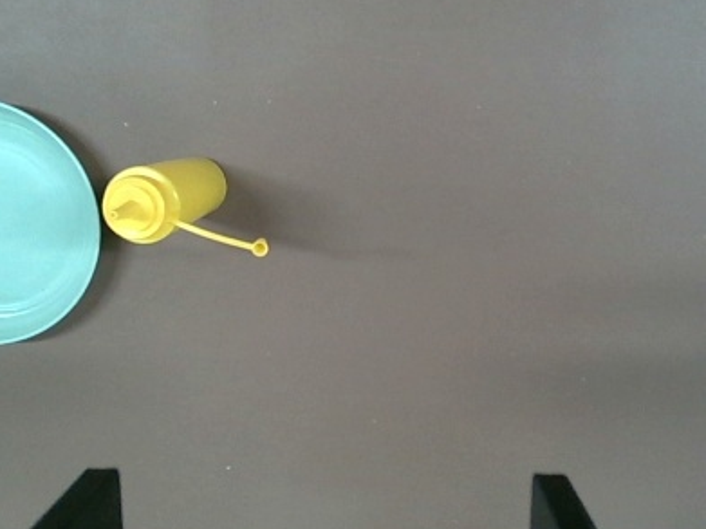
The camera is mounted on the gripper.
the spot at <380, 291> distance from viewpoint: 580 mm
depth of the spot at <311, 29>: 538 mm
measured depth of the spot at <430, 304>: 580 mm
